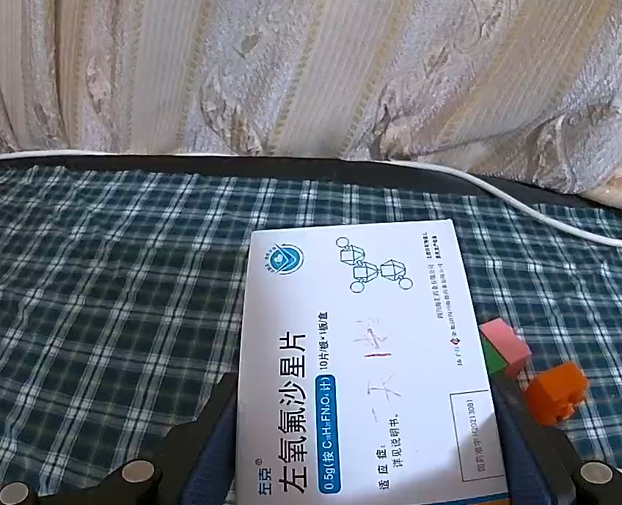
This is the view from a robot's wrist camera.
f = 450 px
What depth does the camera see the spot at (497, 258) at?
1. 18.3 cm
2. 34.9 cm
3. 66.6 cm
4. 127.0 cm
2

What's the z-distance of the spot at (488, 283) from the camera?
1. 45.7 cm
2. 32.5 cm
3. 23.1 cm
2

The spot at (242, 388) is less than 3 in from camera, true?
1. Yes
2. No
2

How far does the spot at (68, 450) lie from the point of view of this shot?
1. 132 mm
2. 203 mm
2

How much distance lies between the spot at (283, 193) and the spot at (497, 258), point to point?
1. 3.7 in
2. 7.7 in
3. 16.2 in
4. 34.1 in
2

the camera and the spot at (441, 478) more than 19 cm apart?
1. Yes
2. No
2

